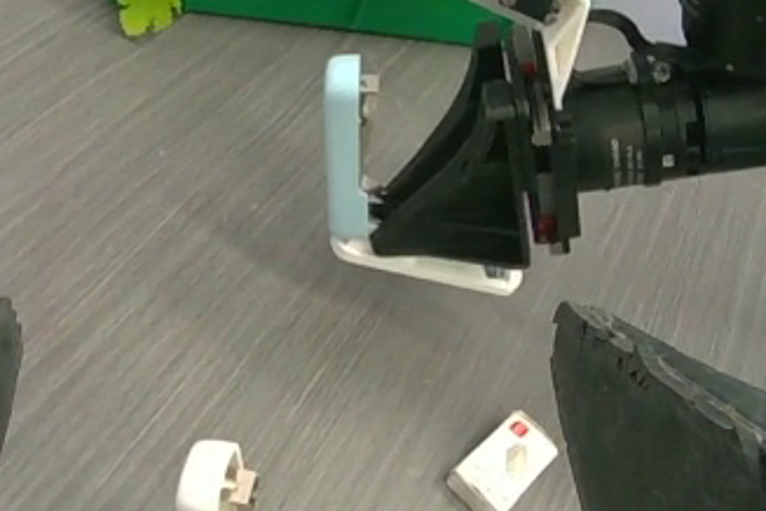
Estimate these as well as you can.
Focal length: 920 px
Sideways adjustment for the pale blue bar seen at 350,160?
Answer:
right by 2.7 cm
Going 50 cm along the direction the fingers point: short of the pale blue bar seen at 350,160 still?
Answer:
no
